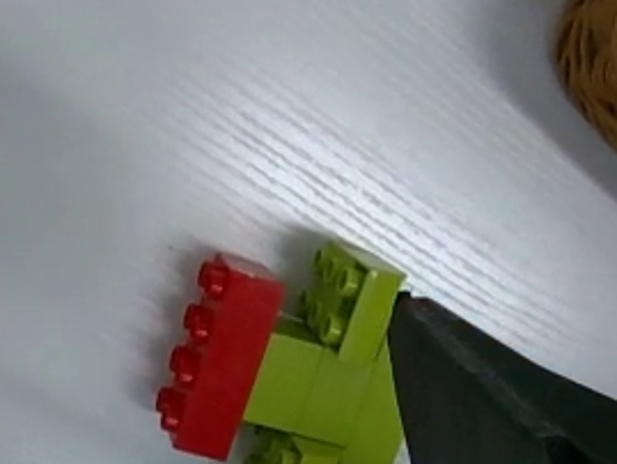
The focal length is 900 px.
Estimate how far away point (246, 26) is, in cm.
31.1
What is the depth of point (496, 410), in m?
0.098
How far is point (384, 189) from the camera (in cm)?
32.7
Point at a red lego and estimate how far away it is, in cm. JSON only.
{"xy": [214, 370], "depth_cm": 29.6}
